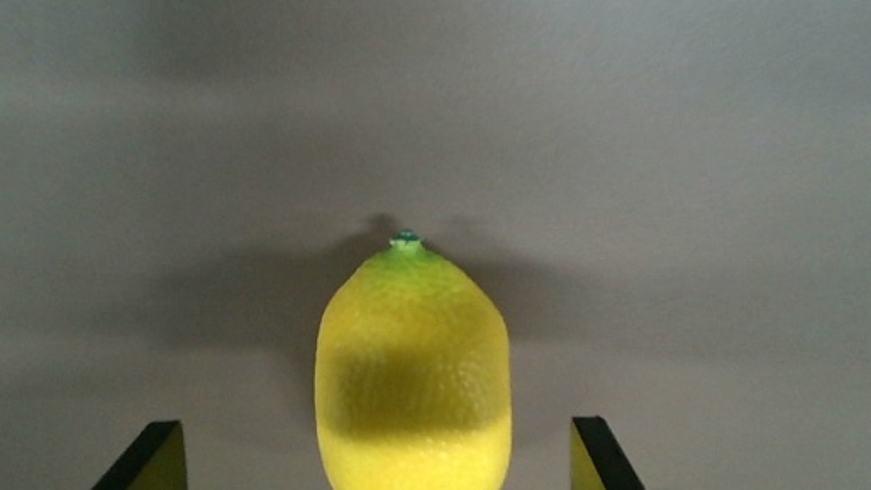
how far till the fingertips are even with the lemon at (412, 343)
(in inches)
0.4 inches ahead.
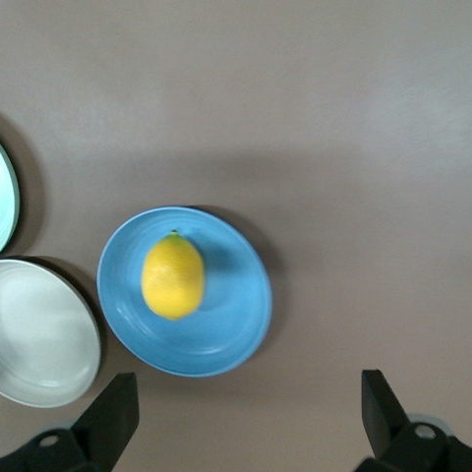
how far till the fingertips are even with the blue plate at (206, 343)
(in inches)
10.4 inches ahead.
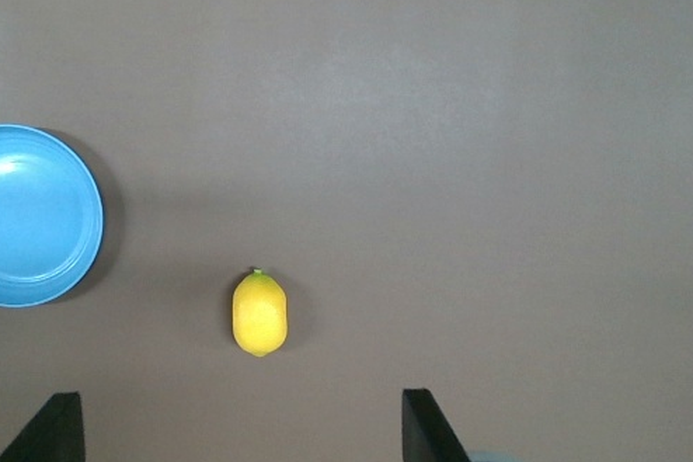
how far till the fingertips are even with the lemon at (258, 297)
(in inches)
15.2 inches ahead.
